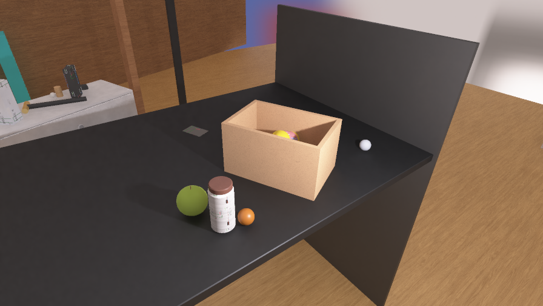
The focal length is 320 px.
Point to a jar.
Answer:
[222,204]

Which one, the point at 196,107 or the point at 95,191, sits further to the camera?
the point at 196,107

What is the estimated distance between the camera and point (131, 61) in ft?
7.822

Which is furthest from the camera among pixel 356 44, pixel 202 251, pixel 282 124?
pixel 356 44

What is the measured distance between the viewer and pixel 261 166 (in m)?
0.917

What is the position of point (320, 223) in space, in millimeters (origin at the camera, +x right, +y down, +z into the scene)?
(129, 183, 825)

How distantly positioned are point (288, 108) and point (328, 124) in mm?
139

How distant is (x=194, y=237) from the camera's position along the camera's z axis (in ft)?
2.501

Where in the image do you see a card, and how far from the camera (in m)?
[195, 131], 1.214 m

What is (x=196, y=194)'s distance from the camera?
0.791 metres

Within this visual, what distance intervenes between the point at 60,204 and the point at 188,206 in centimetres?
37.0

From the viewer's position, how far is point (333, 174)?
3.277ft

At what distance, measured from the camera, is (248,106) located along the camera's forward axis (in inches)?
39.80

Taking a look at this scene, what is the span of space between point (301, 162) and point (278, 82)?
3.123 feet

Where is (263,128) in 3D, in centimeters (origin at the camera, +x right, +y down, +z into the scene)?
(-2.6, -8.4, 108.5)

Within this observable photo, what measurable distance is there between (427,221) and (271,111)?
1.661 metres

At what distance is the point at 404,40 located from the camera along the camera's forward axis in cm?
107.8

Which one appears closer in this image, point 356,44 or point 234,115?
point 234,115

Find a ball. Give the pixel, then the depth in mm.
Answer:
(365, 145), 1102 mm

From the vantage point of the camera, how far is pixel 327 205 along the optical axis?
874mm
